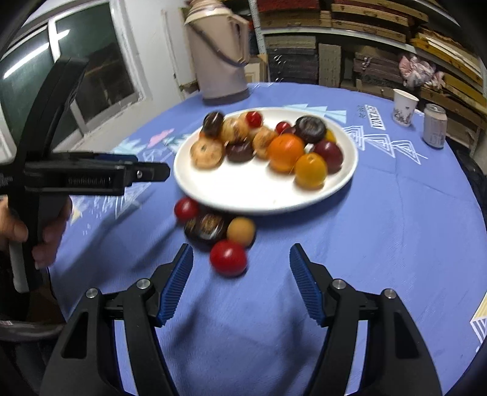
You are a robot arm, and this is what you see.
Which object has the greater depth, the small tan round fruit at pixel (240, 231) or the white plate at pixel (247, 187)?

Comparing how far the small tan round fruit at pixel (240, 231) and the white plate at pixel (247, 187) are from the camera, the farther is the white plate.

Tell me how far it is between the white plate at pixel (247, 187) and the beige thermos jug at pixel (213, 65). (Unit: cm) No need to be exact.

Straight-line distance, the white plate at pixel (247, 187) to the beige thermos jug at pixel (213, 65): 42 centimetres.

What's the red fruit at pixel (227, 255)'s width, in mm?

The real width of the red fruit at pixel (227, 255) is roughly 31 millimetres.

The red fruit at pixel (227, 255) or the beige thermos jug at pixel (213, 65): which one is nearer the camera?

Between the red fruit at pixel (227, 255) and the beige thermos jug at pixel (213, 65), the one closer to the camera is the red fruit.

